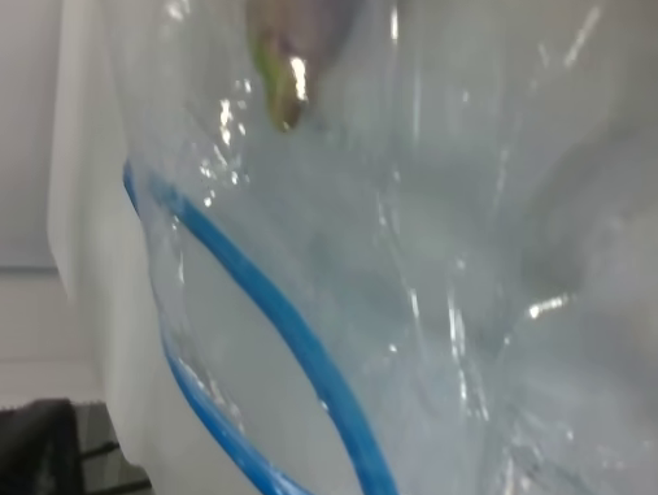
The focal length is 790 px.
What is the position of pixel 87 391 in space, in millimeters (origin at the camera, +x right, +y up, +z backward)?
(-453, -271, -1515)

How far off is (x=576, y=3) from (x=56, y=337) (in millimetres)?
1374

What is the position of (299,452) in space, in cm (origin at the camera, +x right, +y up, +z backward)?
(-1.1, -7.5, -28.9)

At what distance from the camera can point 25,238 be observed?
917 millimetres

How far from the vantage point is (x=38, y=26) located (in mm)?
775

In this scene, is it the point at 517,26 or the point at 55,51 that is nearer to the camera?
the point at 517,26

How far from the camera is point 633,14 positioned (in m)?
0.161

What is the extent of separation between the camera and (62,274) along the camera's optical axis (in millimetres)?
704

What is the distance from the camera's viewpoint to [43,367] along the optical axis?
1.457m

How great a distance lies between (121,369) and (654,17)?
43.2 cm

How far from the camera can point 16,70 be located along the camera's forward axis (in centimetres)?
79.4

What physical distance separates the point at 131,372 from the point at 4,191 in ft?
1.511

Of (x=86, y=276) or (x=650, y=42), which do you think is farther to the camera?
(x=86, y=276)

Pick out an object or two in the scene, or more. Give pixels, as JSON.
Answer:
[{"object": "bag", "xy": [460, 260]}, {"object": "zipper strip", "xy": [314, 363]}]

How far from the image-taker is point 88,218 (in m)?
0.615

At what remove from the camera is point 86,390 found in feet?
4.955

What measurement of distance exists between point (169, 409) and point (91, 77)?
302 mm

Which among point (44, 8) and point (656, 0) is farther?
point (44, 8)
